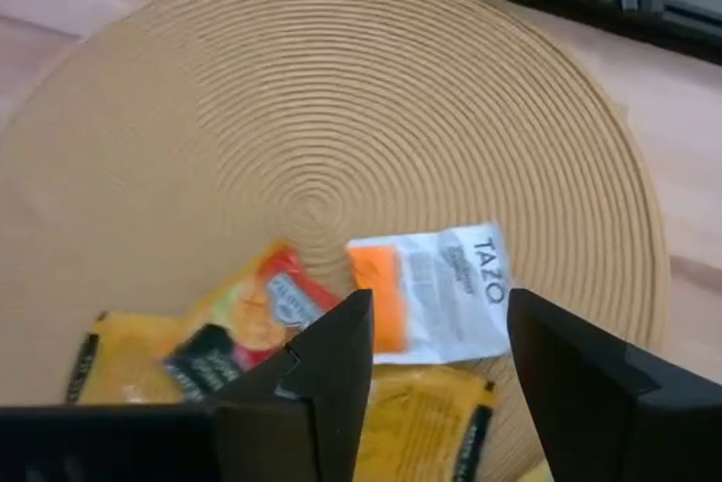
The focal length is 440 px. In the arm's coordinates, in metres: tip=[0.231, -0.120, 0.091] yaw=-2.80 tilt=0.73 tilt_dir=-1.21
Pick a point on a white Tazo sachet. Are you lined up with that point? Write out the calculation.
White Tazo sachet: at (435, 275)
Spot straight below the gripper: (434, 356)
Gap right in the picture ≈ 0.001 m
Gap up in the picture ≈ 0.040 m
Picture right, in the arm's axes = (cos(yaw), sin(yaw)) = (cos(-2.80), sin(-2.80)) = (-0.942, -0.335)
Picture up, in the arm's axes = (-sin(yaw), cos(yaw)) = (0.335, -0.942)
Move = gap right × picture right + gap up × picture up = 0.001 × (-0.942, -0.335) + 0.040 × (0.335, -0.942) = (0.012, -0.038) m
Target = tip + move = (0.231, -0.120) + (0.012, -0.038) = (0.243, -0.158) m
Distance to move = √(0.012² + (-0.038)²) = 0.040 m
Lined up (within 0.02 m)? 0.040 ≥ 0.02, so no
